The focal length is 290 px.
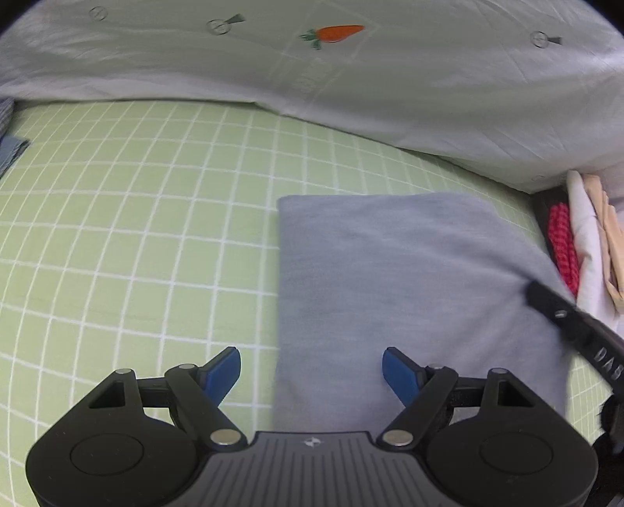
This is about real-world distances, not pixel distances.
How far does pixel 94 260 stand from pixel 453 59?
0.458 m

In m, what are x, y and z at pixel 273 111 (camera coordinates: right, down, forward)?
(-0.050, -0.247, 0.366)

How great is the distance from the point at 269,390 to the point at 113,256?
7.18 inches

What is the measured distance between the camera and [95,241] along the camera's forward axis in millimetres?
223

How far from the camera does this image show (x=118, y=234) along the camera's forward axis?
0.233m

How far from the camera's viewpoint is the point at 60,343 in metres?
0.175

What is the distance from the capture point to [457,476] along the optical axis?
0.044 m

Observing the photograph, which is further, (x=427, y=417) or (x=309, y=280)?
(x=309, y=280)

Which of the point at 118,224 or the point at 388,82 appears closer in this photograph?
the point at 118,224

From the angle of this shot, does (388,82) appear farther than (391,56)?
Yes

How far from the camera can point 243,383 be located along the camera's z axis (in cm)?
21.0

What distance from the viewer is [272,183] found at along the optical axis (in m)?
0.308

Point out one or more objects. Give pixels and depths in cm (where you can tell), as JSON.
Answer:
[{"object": "green checked sheet", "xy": [137, 234], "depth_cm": 23.9}, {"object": "folded grey garment", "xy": [406, 281]}]

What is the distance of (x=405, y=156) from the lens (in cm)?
40.9

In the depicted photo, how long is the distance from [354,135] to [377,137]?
36mm

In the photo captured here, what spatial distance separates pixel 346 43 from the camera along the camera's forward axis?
26.1cm

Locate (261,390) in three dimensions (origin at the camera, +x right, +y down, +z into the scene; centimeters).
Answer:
(-3.6, 8.1, 21.0)

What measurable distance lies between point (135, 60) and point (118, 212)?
0.256m
